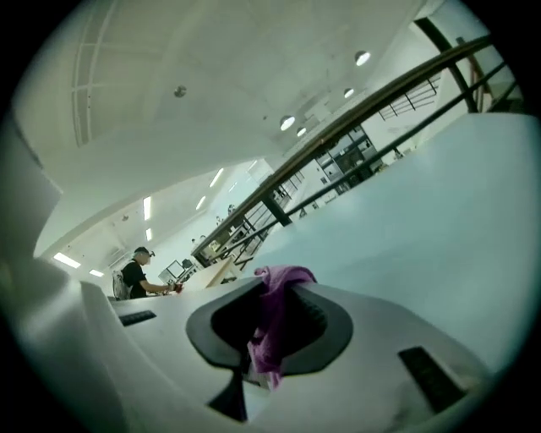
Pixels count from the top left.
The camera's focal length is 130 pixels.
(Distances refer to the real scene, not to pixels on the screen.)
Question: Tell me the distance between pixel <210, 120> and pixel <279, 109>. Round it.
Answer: 2.3 m

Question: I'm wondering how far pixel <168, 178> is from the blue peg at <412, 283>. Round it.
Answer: blue peg not found

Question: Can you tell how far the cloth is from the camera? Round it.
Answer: 0.1 m

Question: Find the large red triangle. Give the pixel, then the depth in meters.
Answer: not found

